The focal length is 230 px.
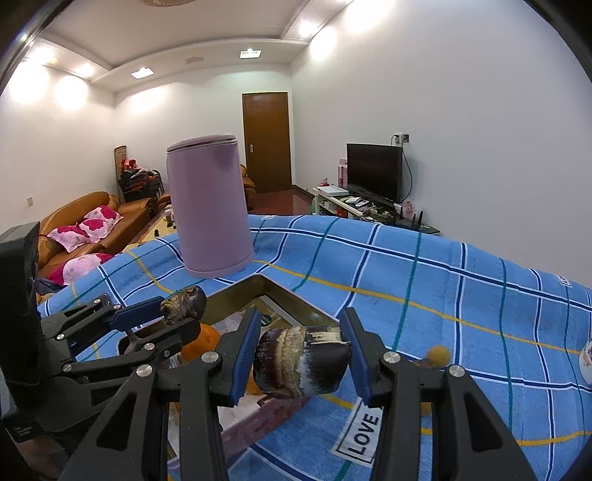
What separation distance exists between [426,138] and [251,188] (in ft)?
8.420

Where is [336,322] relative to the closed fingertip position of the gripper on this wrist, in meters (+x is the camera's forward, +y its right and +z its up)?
(0.073, 0.034, -0.025)

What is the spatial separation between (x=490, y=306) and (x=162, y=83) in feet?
16.311

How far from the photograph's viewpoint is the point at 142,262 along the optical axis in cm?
36.8

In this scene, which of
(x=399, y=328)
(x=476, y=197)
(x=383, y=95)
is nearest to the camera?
(x=399, y=328)

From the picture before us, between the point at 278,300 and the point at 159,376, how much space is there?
0.704ft

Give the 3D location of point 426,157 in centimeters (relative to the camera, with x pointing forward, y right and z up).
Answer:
(133.7, 91.1, 69.8)

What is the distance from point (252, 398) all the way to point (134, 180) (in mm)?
4121

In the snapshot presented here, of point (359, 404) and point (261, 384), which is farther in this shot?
point (359, 404)

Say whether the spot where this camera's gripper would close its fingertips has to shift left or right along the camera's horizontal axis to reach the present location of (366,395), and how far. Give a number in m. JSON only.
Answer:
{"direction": "right", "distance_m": 0.022}

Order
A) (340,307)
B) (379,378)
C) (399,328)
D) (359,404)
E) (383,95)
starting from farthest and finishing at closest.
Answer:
(383,95), (340,307), (399,328), (359,404), (379,378)

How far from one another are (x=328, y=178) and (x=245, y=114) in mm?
2159

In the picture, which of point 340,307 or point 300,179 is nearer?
point 340,307

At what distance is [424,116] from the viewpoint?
1.217 metres

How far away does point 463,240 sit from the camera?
46.84 inches

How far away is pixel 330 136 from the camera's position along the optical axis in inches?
102.33

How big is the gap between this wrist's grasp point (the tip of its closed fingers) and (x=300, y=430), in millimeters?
111

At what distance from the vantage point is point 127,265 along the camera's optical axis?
350mm

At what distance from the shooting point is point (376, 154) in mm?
1678

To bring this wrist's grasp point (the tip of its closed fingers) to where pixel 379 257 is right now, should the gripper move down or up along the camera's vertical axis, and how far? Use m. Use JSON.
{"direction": "up", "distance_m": 0.033}

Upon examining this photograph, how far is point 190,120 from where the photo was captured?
325.3 centimetres

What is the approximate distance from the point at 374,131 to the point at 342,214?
0.870 metres

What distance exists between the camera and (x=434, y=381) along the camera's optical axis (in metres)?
0.064

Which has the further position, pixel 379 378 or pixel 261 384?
pixel 261 384

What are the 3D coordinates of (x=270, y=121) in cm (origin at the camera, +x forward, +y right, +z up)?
(372.3, -54.6, 251.3)

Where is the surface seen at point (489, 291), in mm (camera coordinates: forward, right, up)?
(240, 275, -52)

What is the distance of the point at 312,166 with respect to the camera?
334.3 cm
